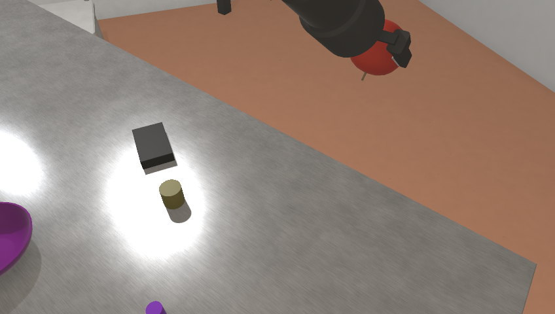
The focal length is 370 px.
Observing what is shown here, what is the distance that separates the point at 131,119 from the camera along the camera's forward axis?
914mm

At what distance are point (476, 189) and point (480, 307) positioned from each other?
1230 millimetres

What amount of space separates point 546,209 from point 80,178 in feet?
5.930

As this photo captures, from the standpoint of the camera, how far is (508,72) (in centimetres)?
234.6

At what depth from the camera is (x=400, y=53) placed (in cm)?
34.2

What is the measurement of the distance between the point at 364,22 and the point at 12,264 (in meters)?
0.651

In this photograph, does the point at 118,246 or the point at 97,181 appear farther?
the point at 97,181

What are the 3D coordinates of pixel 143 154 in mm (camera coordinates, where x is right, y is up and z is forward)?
(-292, 5, 796)

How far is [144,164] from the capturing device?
789 mm

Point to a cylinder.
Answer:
(171, 193)

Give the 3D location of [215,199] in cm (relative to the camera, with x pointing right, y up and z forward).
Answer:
(-12.5, -8.7, 74.4)

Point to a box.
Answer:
(152, 145)

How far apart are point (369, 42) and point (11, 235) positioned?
2.338 ft

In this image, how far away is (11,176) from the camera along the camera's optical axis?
0.781 m

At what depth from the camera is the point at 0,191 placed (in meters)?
0.754

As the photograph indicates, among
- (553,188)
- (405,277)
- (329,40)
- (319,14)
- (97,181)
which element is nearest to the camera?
(319,14)

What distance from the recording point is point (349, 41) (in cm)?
32.5

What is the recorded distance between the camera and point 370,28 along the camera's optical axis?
32.5 centimetres

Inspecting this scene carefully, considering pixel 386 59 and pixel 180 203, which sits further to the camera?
pixel 180 203
